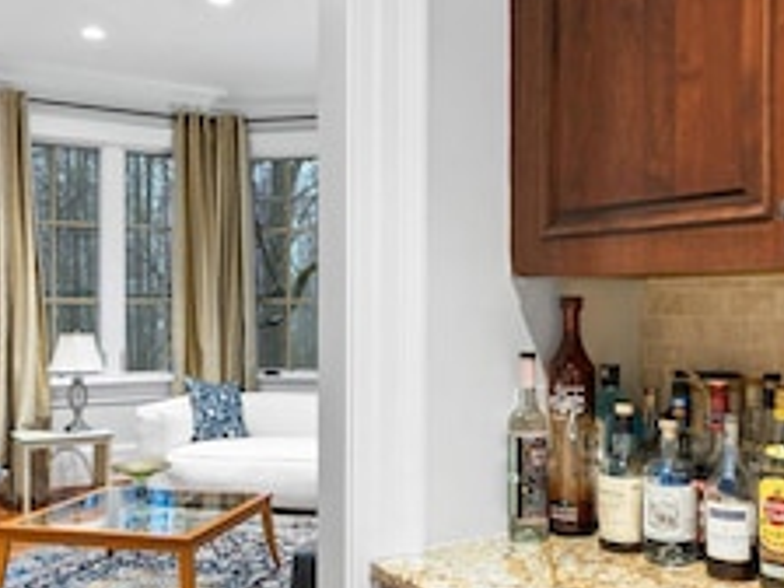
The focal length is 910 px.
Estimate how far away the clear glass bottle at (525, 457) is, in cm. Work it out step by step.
Endpoints: (529, 351), (527, 542)
Real size ≈ 33.9 cm
Apparent size = √((529 − 527)² + (542 − 351)²) = 191 px
Distance = focal length × real size / apparent size = 910 × 33.9 / 191 = 161.5 cm
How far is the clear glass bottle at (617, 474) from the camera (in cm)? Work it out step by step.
Endpoints: (619, 399), (619, 551)
Real size ≈ 25.4 cm
Apparent size = 551 − 399 = 152 px
Distance = focal length × real size / apparent size = 910 × 25.4 / 152 = 152.1 cm
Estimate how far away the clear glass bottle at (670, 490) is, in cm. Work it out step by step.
Endpoints: (670, 416), (669, 563)
Real size ≈ 23.7 cm
Apparent size = √((670 − 669)² + (563 − 416)²) = 147 px
Distance = focal length × real size / apparent size = 910 × 23.7 / 147 = 146.7 cm
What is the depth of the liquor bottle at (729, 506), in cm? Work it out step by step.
Endpoints: (729, 414), (729, 579)
Real size ≈ 25.0 cm
Apparent size = 579 − 414 = 165 px
Distance = focal length × real size / apparent size = 910 × 25.0 / 165 = 137.9 cm
